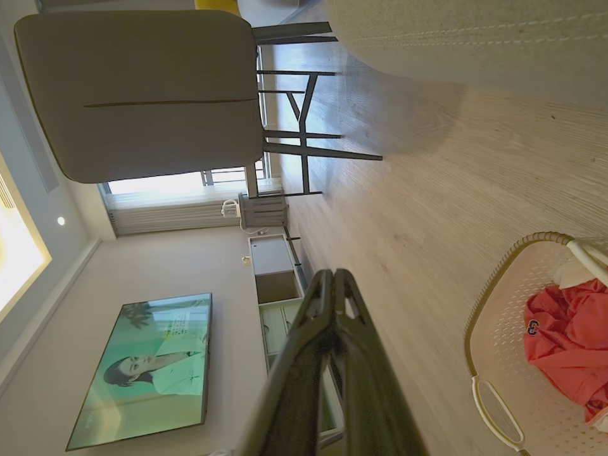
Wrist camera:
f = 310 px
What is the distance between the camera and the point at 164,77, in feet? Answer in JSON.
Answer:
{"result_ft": 2.7}
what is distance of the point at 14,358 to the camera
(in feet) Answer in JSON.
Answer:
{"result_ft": 8.1}
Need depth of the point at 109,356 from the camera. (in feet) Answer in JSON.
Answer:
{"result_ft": 7.8}
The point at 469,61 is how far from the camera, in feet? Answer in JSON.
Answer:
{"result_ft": 0.7}
